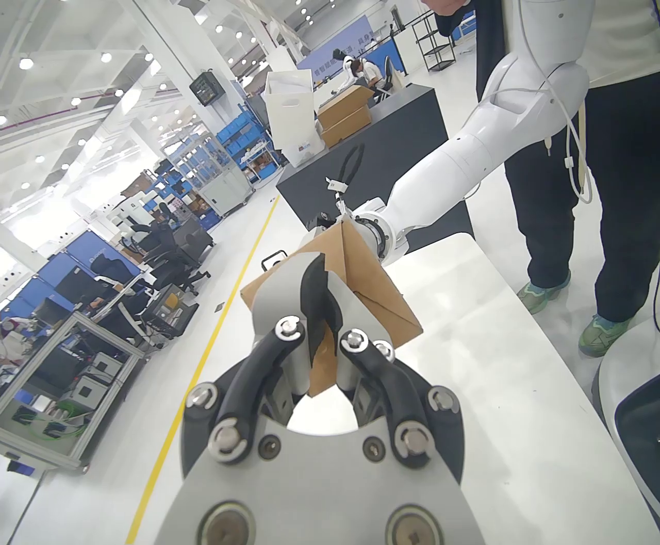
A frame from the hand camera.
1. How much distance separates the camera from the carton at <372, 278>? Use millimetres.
149
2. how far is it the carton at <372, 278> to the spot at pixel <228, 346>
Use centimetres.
217.0
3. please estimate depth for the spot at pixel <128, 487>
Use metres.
1.532
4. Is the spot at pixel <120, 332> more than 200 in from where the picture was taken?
Nope.
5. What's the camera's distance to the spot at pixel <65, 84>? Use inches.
198.7
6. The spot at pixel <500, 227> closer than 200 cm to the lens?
Yep.
